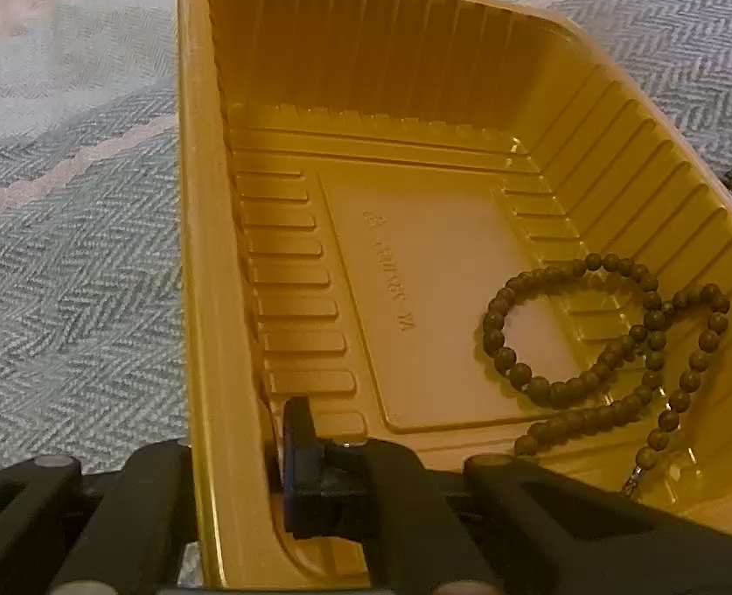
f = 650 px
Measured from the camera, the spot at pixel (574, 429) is 215 mm away.
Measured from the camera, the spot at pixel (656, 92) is 324 mm away.
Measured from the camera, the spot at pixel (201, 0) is 219 mm away.
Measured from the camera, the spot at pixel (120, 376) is 286 mm away.
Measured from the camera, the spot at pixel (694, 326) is 228 mm away.
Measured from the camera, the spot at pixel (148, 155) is 370 mm away.
